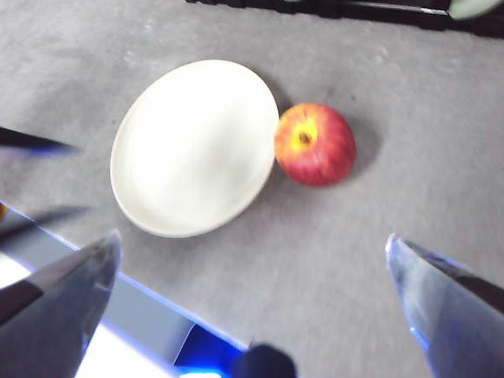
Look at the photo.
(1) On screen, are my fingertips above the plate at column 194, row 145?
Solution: No.
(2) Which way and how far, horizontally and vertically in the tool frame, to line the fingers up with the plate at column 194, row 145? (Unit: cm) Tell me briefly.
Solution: It's 7.1 centimetres left and 6.2 centimetres down.
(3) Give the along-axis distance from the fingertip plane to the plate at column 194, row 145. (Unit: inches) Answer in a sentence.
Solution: The plate at column 194, row 145 lies ahead of the gripper tips, along the gripper axis, by 12.1 inches.
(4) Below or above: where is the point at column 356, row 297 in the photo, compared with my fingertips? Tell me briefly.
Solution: In the photo, the point at column 356, row 297 is below the fingertips.
